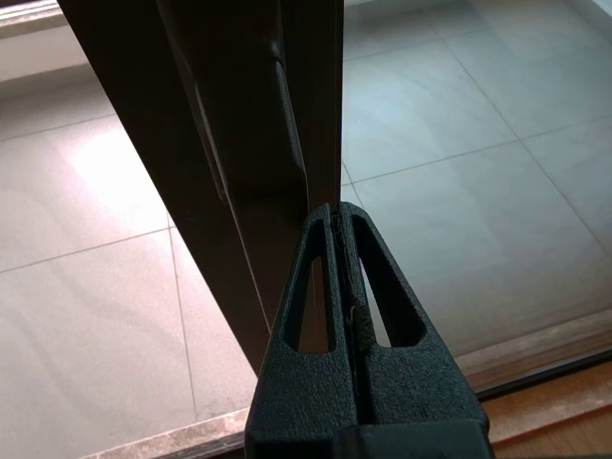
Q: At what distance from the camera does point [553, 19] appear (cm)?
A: Estimated at 171.3 cm.
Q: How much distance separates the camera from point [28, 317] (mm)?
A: 1213 mm.
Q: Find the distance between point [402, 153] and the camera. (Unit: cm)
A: 142.8 cm or so.
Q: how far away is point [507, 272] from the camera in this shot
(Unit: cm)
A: Roughly 124.4 cm.
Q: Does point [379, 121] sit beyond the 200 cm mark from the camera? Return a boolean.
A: False
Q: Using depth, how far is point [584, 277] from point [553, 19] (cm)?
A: 107.9 cm or so.
